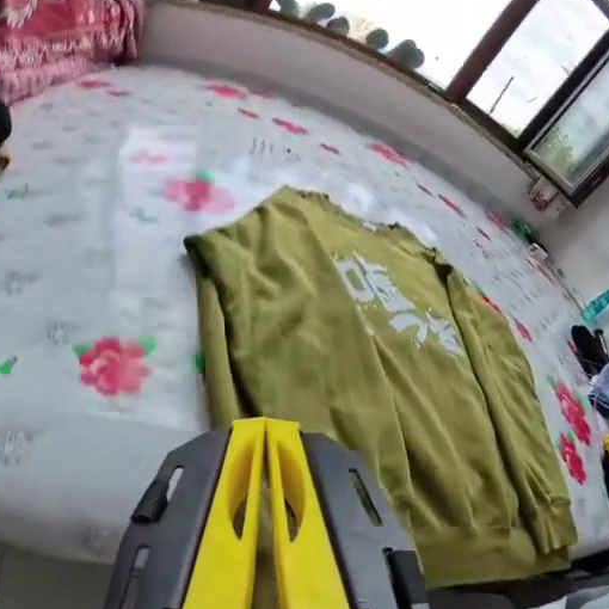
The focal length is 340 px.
(1) Please identify which of the surface at column 103, row 522 and the surface at column 164, row 410 is nearest the camera.
Solution: The surface at column 103, row 522 and the surface at column 164, row 410 differ in depth, and the closer of them is the surface at column 103, row 522.
(2) Is the surface at column 500, row 183 more remote from the camera than the surface at column 1, row 337? Reply YES or NO.
Solution: YES
(3) How far does the camera sit from the surface at column 226, row 419 (mm)?
Solution: The surface at column 226, row 419 appears at a camera distance of 302 mm.
(4) Which sits further from the lens, the surface at column 429, row 287 or the surface at column 340, row 290?
Solution: As for the surface at column 340, row 290 and the surface at column 429, row 287, the farther away is the surface at column 429, row 287.
(5) how far is it the surface at column 164, row 410 to the surface at column 226, row 419
Answer in mm.
Solution: The 3D distance between the surface at column 164, row 410 and the surface at column 226, row 419 comes to 68 mm.
(6) Measure the straight-line distance from the surface at column 429, row 287 to the surface at column 103, row 522. Answer in mm.
Solution: The Euclidean distance from the surface at column 429, row 287 to the surface at column 103, row 522 measures 720 mm.
